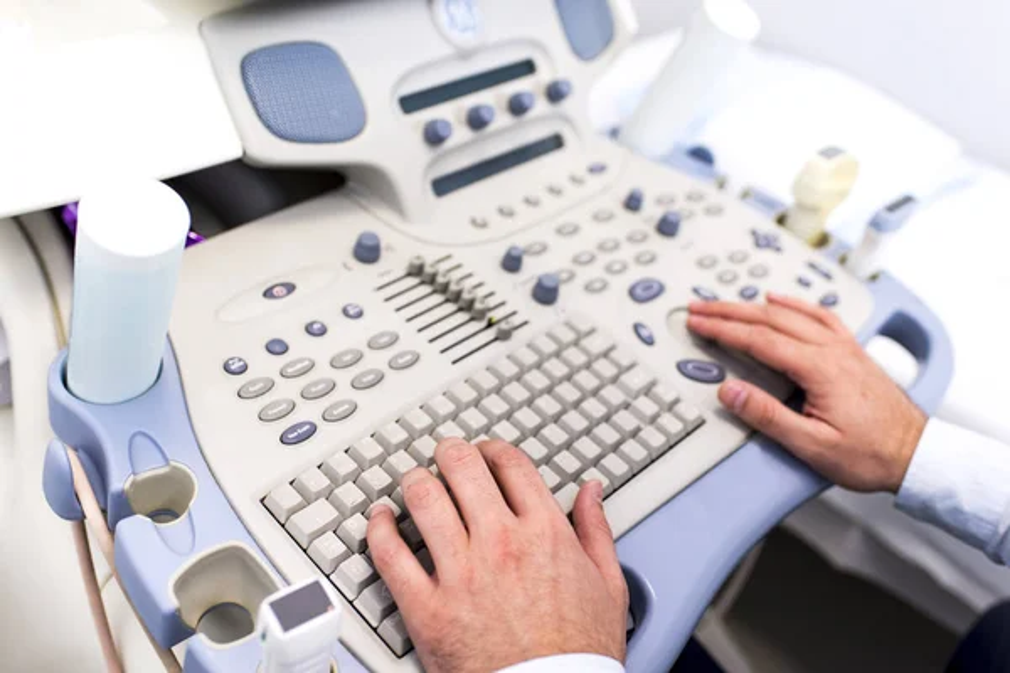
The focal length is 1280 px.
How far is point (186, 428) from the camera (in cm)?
83.5
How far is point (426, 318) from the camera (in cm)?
94.3
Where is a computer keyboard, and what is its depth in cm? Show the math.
Pixel: (505, 404)
Endpoints: (293, 539), (653, 374)
Size in pixels = √((653 - 293)² + (539 - 374)²) = 396 px
True size ≈ 27.5 cm
Depth = focal length × true size / size in pixels = 1280 × 27.5 / 396 = 88.9 cm
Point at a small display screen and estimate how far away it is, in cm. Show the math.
Pixel: (495, 165)
Endpoints: (433, 189), (563, 138)
Size in pixels = √((563 - 433)² + (189 - 138)²) = 140 px
True size ≈ 12.0 cm
Depth = focal length × true size / size in pixels = 1280 × 12.0 / 140 = 109.7 cm
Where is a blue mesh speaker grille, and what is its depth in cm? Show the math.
Pixel: (303, 93)
Endpoints: (244, 58), (362, 128)
Size in pixels = √((362 - 244)² + (128 - 58)²) = 137 px
True size ≈ 10.5 cm
Depth = focal length × true size / size in pixels = 1280 × 10.5 / 137 = 98.1 cm
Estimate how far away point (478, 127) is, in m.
1.061
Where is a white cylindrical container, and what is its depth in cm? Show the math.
Pixel: (123, 288)
Endpoints: (105, 402), (142, 180)
Size in pixels = √((142 - 105)² + (402 - 180)²) = 225 px
True size ≈ 13.4 cm
Depth = focal length × true size / size in pixels = 1280 × 13.4 / 225 = 76.2 cm
